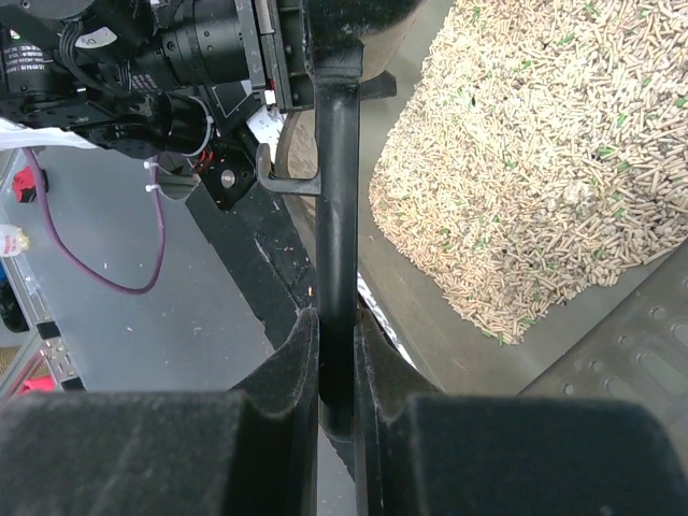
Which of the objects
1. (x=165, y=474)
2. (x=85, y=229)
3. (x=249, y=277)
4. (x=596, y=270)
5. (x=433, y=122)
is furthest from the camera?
(x=85, y=229)

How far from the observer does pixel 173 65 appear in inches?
11.44

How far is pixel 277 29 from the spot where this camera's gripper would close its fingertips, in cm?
20.7

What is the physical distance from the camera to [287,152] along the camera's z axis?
42.7 centimetres

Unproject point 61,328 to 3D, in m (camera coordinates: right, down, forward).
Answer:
(-0.457, 0.106, 0.677)

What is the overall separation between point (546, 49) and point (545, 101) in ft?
0.123

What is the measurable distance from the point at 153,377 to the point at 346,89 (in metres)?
0.569

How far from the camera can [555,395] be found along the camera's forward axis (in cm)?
30.7

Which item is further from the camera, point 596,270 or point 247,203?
point 247,203

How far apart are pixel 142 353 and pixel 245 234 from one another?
254mm

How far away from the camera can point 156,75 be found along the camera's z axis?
11.63 inches

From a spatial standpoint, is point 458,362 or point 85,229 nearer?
point 458,362

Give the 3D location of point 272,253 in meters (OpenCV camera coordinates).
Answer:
(-0.077, -0.010, 0.453)

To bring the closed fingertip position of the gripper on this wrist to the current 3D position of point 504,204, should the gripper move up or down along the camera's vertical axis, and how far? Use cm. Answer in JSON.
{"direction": "up", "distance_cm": 6.4}

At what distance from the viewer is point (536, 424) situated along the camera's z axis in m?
0.034

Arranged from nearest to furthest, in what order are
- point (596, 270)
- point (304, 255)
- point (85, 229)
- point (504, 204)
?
point (596, 270), point (504, 204), point (304, 255), point (85, 229)

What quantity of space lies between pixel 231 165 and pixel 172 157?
0.105 m

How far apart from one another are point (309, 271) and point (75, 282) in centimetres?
43.7

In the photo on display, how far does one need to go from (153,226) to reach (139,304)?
0.113 metres

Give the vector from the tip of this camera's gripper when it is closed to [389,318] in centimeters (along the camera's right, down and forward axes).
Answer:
(4.3, 3.2, 23.9)

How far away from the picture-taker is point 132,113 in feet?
1.206

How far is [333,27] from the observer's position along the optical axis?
0.089 meters

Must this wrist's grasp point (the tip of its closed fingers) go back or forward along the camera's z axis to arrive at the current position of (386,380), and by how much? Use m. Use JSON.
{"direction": "back", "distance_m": 0.065}

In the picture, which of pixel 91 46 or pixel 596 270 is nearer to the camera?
pixel 91 46

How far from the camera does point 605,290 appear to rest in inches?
11.59

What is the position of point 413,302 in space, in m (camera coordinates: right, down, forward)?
(0.061, 0.035, 0.375)

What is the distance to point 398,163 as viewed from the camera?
0.372 meters
